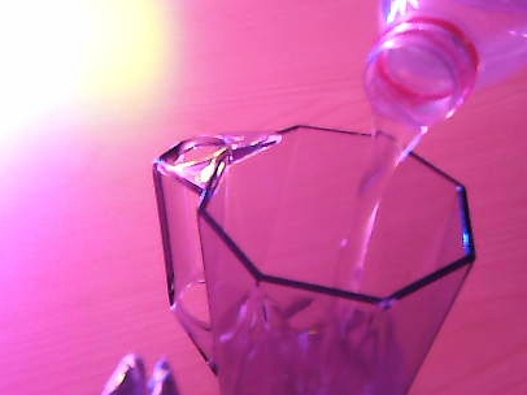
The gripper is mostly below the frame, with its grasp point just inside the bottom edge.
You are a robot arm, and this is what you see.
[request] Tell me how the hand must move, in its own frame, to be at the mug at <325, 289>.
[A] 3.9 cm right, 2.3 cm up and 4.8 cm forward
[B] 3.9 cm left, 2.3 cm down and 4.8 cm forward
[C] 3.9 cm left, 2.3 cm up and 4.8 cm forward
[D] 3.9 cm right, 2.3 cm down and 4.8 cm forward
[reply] [D]
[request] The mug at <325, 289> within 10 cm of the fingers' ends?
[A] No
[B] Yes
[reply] [B]
